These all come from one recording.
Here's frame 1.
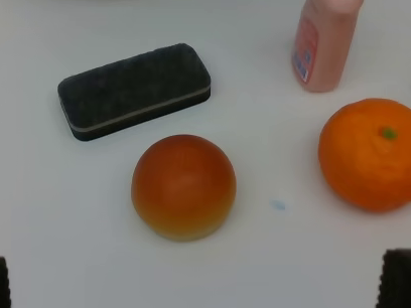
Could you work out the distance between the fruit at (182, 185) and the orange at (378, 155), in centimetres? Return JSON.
{"value_cm": 11}

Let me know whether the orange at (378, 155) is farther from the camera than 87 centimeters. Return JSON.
{"value": false}

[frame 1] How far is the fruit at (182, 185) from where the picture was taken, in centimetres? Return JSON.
{"value_cm": 34}

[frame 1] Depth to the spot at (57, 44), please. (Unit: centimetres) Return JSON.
{"value_cm": 46}

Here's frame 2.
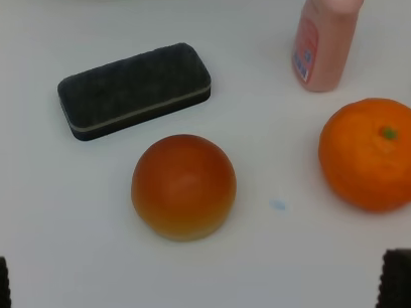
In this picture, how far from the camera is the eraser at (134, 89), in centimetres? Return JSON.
{"value_cm": 42}

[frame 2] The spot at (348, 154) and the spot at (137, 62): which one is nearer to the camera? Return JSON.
{"value": "spot at (348, 154)"}

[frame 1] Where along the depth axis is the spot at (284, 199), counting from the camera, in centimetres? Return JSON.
{"value_cm": 39}

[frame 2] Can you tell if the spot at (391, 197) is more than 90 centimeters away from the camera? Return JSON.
{"value": false}

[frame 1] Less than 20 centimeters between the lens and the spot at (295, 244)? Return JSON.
{"value": false}

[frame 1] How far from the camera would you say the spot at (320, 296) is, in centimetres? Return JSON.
{"value_cm": 35}

